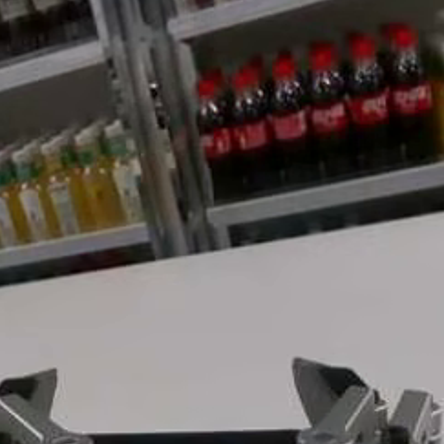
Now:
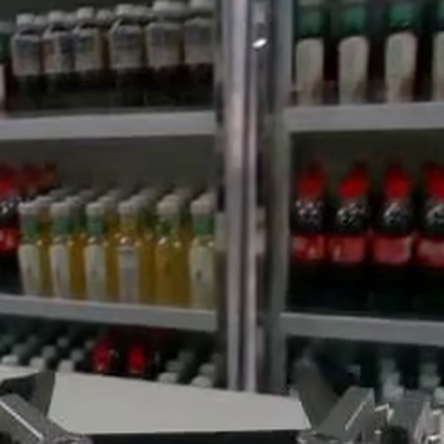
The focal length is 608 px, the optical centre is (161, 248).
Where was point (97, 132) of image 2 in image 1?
[4, 83]
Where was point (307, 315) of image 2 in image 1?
[232, 204]
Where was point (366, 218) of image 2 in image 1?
[262, 103]
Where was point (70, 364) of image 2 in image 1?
hidden
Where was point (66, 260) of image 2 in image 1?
[6, 210]
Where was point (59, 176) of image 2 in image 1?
out of view
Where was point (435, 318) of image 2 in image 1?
[341, 178]
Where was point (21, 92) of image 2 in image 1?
out of view
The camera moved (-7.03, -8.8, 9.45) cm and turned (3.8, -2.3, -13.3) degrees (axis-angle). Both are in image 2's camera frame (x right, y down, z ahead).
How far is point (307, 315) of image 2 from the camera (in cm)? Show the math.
In image 1: (232, 204)
Lens distortion: small
Corrected for the turn = (232, 204) rotated by (-3.8, 2.3, 13.3) degrees = (260, 264)
Parallax in y = 264 - 315 = -51 px
Pixels from centre = 264 - 248 = 16 px
Depth = (focal length * move down - pixels from centre * move ahead) / parallax = (608 * (-8.8) - 16 * 9.45) / (-51) = (-5350.4 - 151.2) / (-51) = -5501.6 / (-51) = 107.9 cm
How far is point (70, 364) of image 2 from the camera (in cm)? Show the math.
In image 1: hidden, so can't triangulate
Depth ≈ 125.3 cm
